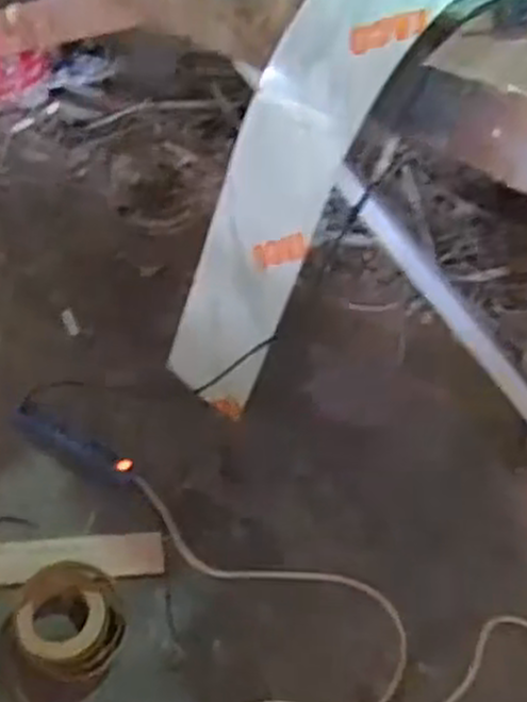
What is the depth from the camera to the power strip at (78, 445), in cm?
170.5
